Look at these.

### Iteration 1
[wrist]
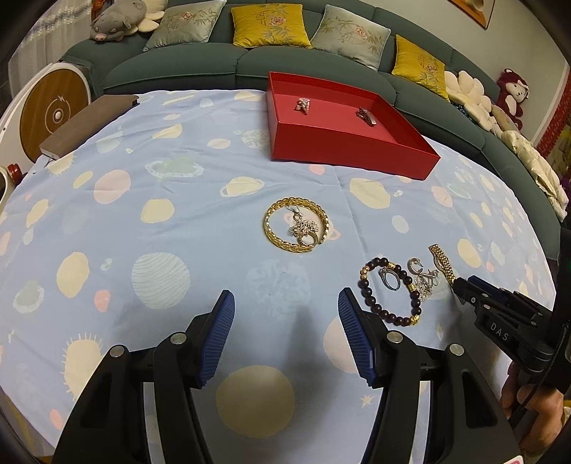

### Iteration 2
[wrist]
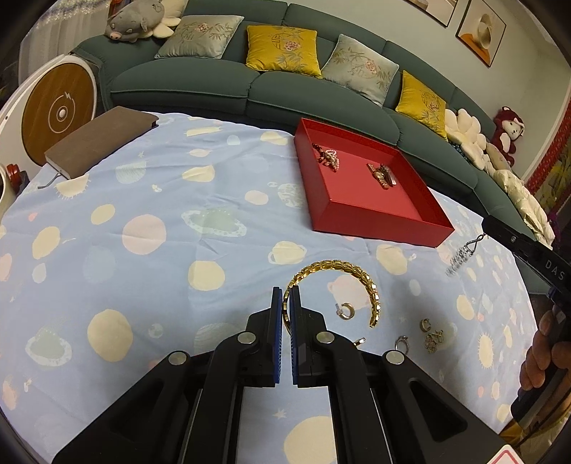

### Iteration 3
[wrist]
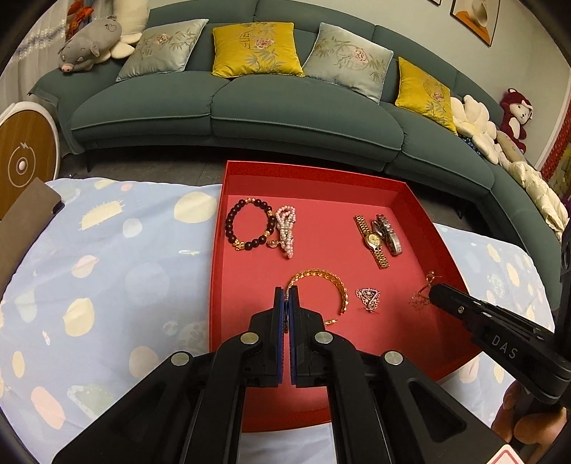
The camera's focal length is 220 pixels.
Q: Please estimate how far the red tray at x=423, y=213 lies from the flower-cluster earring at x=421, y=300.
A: 0.11 m
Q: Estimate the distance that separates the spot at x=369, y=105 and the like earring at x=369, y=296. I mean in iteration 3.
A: 0.86 m
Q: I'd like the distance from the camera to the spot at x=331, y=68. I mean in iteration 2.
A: 1.02 m
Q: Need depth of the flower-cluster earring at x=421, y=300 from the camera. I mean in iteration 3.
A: 0.21 m
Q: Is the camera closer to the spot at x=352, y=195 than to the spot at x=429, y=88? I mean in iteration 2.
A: yep
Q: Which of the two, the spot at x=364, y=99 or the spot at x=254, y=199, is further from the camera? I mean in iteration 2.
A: the spot at x=364, y=99
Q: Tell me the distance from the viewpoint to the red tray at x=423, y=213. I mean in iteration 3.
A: 0.24 m
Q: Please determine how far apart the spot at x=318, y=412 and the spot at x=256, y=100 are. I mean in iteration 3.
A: 0.78 m
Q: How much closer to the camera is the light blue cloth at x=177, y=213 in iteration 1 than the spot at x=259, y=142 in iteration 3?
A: 0.55 m
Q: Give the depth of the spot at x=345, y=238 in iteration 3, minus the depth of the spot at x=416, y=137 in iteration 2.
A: -0.66 m
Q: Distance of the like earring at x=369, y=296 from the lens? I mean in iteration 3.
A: 0.20 m
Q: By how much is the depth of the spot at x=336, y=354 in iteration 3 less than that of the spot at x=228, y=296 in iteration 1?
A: 0.04 m
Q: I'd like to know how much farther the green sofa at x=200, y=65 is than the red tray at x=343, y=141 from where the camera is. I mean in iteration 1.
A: 0.45 m
